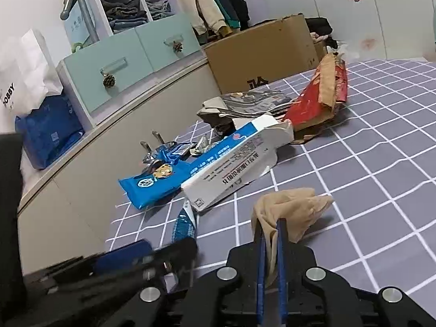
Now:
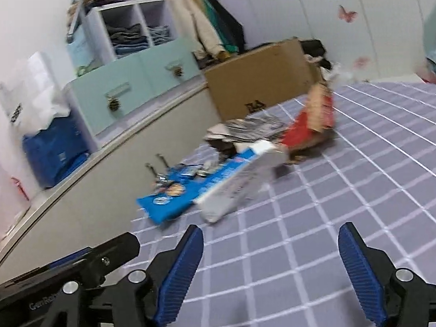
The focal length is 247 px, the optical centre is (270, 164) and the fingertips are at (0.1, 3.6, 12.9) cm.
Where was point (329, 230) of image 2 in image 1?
[346, 230]
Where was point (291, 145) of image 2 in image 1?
[297, 122]
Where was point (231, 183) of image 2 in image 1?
[226, 165]
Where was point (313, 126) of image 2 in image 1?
[324, 99]
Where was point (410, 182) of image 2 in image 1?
out of view
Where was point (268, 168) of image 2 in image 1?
[271, 148]
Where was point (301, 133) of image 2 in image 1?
[309, 108]
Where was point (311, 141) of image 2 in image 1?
[321, 117]
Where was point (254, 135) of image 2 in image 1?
[254, 110]
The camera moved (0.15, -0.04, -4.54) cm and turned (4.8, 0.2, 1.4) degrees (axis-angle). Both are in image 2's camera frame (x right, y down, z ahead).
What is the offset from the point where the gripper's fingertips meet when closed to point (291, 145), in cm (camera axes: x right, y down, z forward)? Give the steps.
In image 1: (297, 122)
Lens distortion: small
With the camera's turn undone = (297, 122) rotated by (-4.8, -0.2, -1.4) degrees = (295, 142)
Disparity in x = 295 − 291 = 4 px, too small to triangulate
Estimated depth ≈ 31.3 cm
Right of the camera = (x − centre x) × depth / focal length = (291 − 270) × 31.3 / 247 = 2.7 cm
Down from the camera = (y − centre y) × depth / focal length = (145 − 164) × 31.3 / 247 = -2.4 cm
From the fingertips = (right, down, depth) − fingertips = (2.7, -2.4, 31.3) − (0.1, 3.6, 12.9) = (2.6, -6.0, 18.4) cm
Between the fingers? no
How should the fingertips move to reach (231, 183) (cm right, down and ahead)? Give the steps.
In image 1: (226, 165)
Lens distortion: small
With the camera's turn undone = (226, 165) rotated by (-4.8, -0.2, -1.4) degrees = (225, 187)
Disparity in x = 225 − 231 = -6 px, too small to triangulate
Estimated depth ≈ 26.2 cm
Right of the camera = (x − centre x) × depth / focal length = (231 − 270) × 26.2 / 247 = -4.1 cm
Down from the camera = (y − centre y) × depth / focal length = (183 − 164) × 26.2 / 247 = 2.0 cm
From the fingertips = (right, down, depth) − fingertips = (-4.1, 2.0, 26.2) − (0.1, 3.6, 12.9) = (-4.2, -1.6, 13.3) cm
Between the fingers? no
